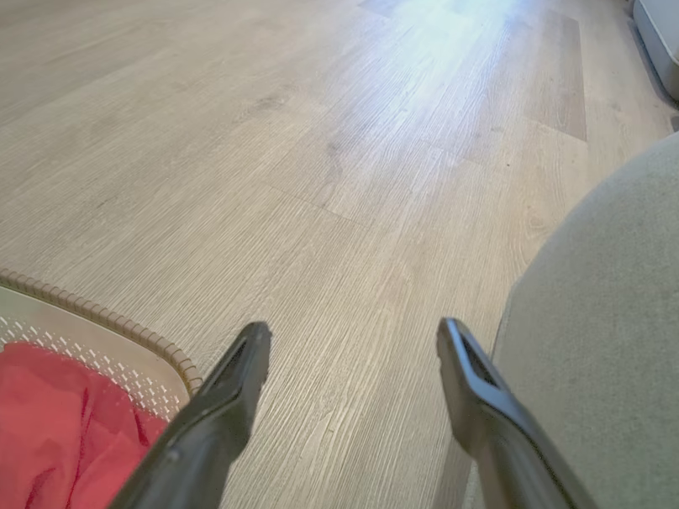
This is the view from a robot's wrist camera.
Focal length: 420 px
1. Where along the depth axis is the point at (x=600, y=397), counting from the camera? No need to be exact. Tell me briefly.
The estimated depth of the point at (x=600, y=397) from the camera is 19 cm.
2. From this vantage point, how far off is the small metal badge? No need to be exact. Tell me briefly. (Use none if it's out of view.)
none
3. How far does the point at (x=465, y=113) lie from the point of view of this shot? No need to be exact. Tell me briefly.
The estimated depth of the point at (x=465, y=113) from the camera is 94 cm.
